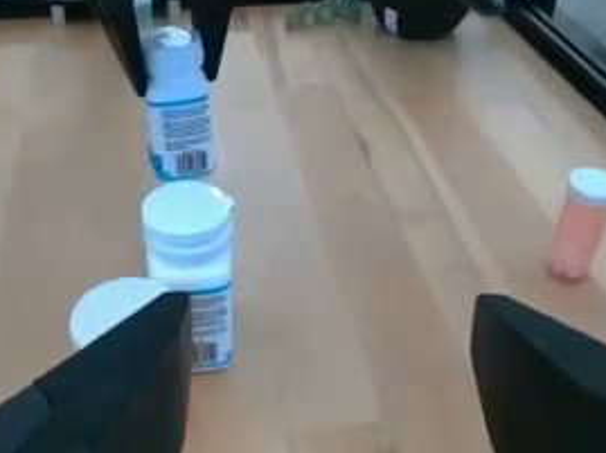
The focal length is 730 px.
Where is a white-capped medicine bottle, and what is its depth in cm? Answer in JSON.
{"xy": [185, 206], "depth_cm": 32.1}
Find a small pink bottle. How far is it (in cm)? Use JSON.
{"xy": [595, 190], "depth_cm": 37.2}
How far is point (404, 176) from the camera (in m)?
0.485
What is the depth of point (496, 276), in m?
0.409
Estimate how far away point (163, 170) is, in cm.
44.1
